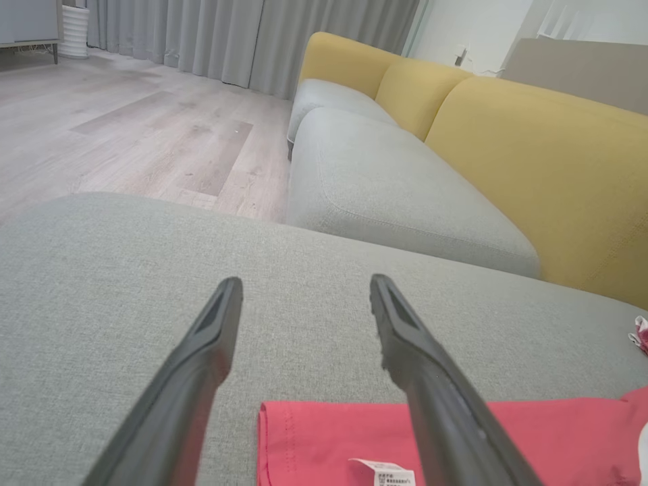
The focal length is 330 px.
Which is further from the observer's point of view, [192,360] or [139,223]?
[139,223]

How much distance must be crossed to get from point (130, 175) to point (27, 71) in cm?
166.8

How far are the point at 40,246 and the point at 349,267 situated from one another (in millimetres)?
335

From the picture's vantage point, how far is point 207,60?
338.4cm

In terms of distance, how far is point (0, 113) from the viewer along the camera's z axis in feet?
4.531

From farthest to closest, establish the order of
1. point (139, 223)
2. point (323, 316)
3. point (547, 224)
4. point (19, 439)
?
point (547, 224) > point (139, 223) > point (323, 316) > point (19, 439)

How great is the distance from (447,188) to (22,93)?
2.205m

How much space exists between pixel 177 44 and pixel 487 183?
3474 millimetres

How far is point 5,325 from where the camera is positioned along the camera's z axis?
0.732 ft

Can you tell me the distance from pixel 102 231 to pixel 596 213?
0.944 m

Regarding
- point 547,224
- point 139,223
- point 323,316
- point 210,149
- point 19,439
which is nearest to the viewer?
point 19,439

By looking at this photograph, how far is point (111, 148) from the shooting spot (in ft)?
4.581

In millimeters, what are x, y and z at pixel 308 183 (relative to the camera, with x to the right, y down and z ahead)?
(-42, -152, 858)

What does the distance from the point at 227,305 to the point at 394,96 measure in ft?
8.086

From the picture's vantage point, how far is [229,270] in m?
0.343

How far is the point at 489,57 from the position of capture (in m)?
1.900

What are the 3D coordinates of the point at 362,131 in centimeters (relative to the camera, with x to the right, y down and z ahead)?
(14.4, -42.1, 126.8)

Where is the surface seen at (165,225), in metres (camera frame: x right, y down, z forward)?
(-0.195, -0.022, 0.395)

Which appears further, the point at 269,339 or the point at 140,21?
the point at 140,21

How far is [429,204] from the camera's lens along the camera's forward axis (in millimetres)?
780

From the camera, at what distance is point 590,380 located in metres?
0.352

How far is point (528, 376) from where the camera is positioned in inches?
12.88

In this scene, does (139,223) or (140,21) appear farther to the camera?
(140,21)
